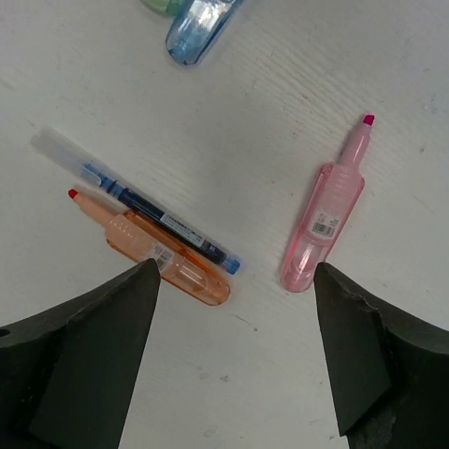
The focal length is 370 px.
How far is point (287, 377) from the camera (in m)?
0.27
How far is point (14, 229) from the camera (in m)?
0.23
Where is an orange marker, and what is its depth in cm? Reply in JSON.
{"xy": [162, 253], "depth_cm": 22.9}
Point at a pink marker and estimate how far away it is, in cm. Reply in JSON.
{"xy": [325, 220], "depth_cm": 21.7}
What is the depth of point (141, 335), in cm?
12.8
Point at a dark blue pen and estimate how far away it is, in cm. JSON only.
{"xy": [139, 200], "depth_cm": 22.5}
